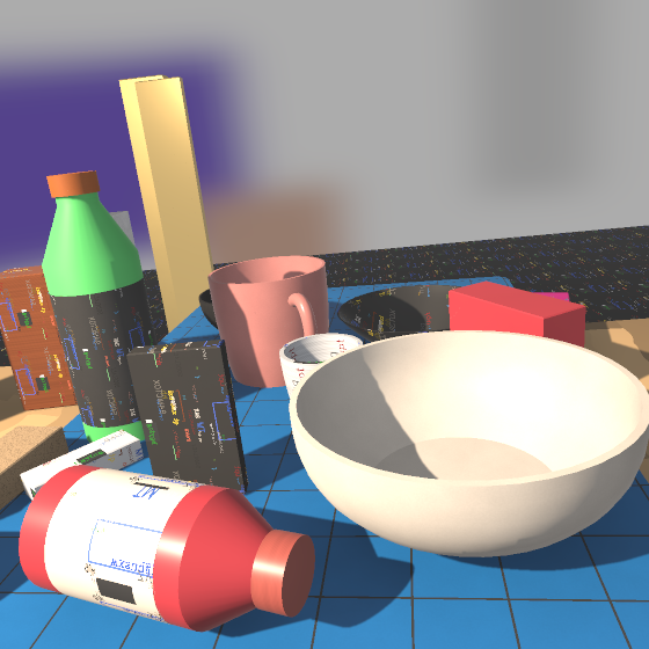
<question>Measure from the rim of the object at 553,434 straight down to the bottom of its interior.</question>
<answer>0.06 m</answer>
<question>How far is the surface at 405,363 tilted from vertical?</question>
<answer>10°</answer>
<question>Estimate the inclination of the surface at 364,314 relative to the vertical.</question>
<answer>46°</answer>
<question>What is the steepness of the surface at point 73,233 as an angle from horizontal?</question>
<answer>64°</answer>
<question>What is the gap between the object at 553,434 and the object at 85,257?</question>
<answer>0.13 m</answer>
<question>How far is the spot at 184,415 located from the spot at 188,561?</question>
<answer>0.11 m</answer>
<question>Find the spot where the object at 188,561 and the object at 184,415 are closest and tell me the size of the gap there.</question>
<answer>0.03 m</answer>
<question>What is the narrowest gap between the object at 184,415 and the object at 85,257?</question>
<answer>0.07 m</answer>
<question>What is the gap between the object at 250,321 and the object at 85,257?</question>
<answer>0.06 m</answer>
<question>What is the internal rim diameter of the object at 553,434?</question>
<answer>0.16 m</answer>
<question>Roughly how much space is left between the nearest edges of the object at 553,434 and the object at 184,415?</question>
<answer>0.03 m</answer>
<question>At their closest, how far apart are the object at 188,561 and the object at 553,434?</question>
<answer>0.02 m</answer>
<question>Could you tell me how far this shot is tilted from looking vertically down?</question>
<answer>72°</answer>
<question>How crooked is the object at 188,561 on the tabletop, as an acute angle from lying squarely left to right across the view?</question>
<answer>22°</answer>
